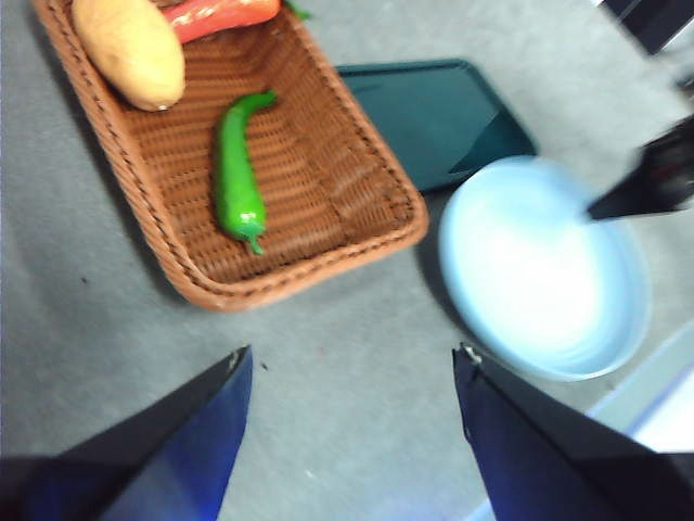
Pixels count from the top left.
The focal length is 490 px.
**how much distance between gripper fingers and the brown woven wicker basket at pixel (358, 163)
A. 12.9cm B. 27.8cm**
B. 27.8cm

**Gripper aimed at the slim glossy green pepper, within 4.1cm?
A. Yes B. No**
B. No

**how far do I still have to push forward to be even with the slim glossy green pepper
A. 22.7cm B. 45.8cm C. 186.3cm D. 92.4cm**
A. 22.7cm

